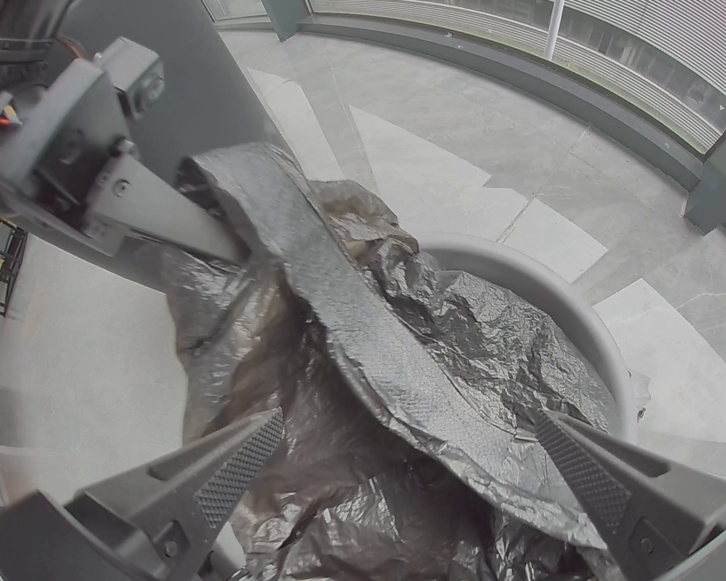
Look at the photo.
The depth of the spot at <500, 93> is 45.2 centimeters.
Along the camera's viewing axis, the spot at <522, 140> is 39.0 centimeters out.
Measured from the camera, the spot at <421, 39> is 54.5 centimeters away.
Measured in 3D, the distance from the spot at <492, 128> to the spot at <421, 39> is 41.1 centimeters.
